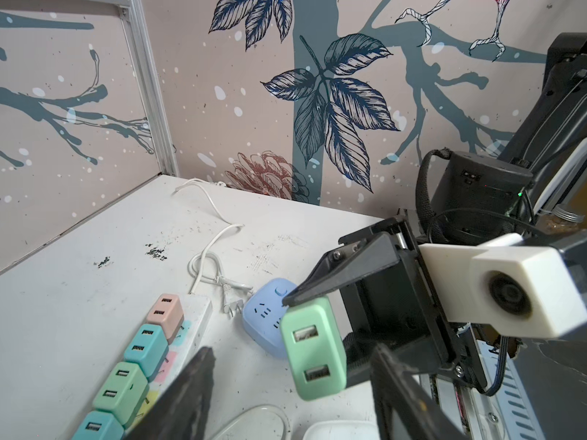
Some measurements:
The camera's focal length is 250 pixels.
(1) Should the TCP slide left or right to align with the blue square socket seen at x=264, y=309? Tell me briefly.
Solution: To grasp the blue square socket seen at x=264, y=309, the jaws have to slide left.
(2) Would the hand remain short of the blue square socket seen at x=264, y=309 following a 0.1 meters forward move along its axis?
Solution: yep
